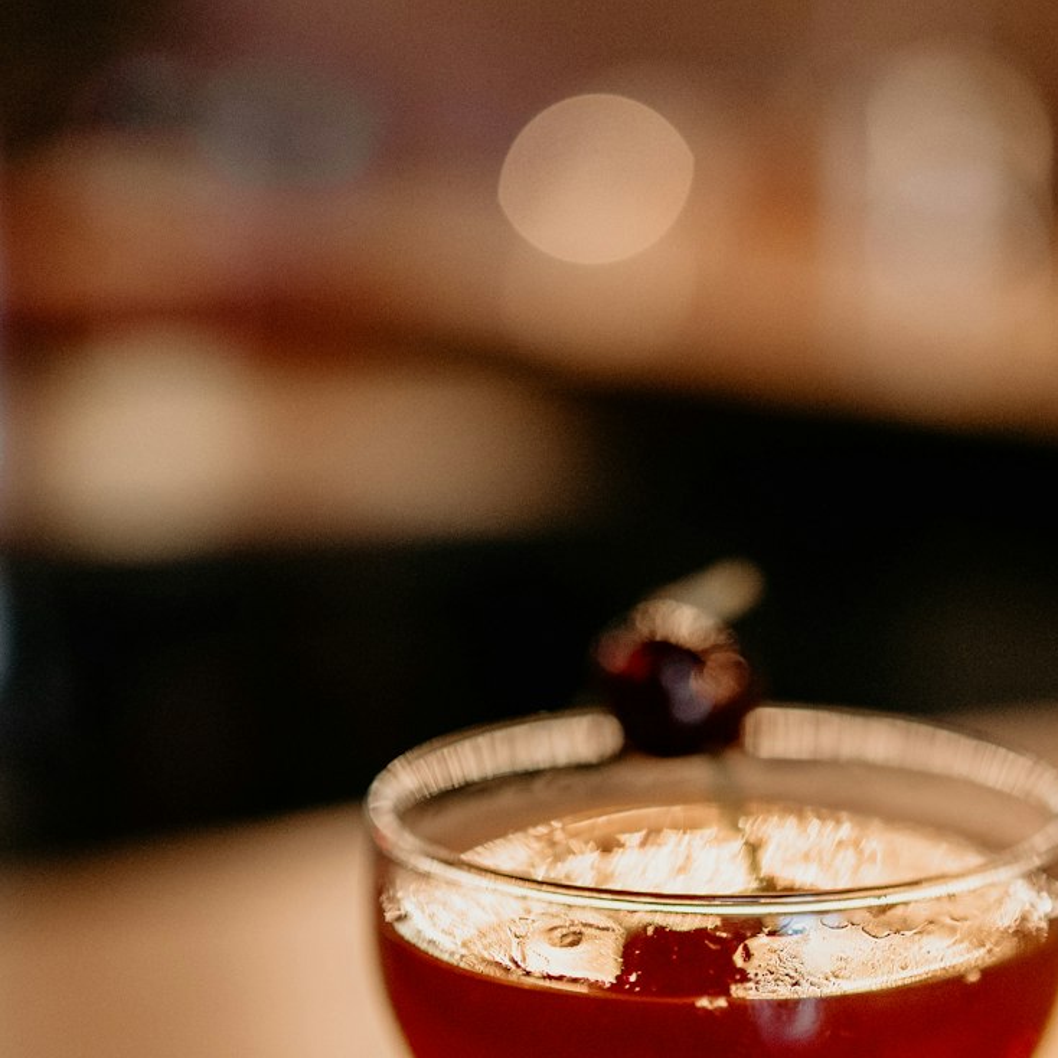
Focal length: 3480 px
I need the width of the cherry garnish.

2.2 cm

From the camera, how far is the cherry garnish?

45.2 cm

